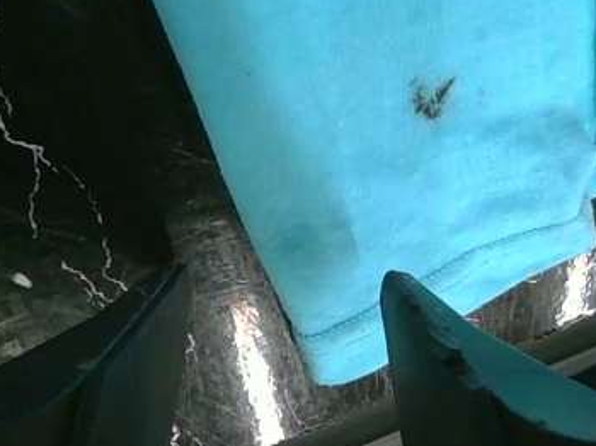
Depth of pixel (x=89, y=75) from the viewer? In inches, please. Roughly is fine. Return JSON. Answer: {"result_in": 5}
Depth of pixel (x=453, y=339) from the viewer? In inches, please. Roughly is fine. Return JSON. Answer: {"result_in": 4}
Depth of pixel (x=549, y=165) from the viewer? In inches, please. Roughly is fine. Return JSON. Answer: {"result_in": 7}
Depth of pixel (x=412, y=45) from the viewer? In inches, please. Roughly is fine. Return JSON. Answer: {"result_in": 6}
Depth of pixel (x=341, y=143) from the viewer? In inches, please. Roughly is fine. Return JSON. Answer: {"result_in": 6}
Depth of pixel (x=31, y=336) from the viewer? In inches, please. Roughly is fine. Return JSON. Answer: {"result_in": 6}
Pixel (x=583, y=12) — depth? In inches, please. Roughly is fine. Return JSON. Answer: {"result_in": 6}
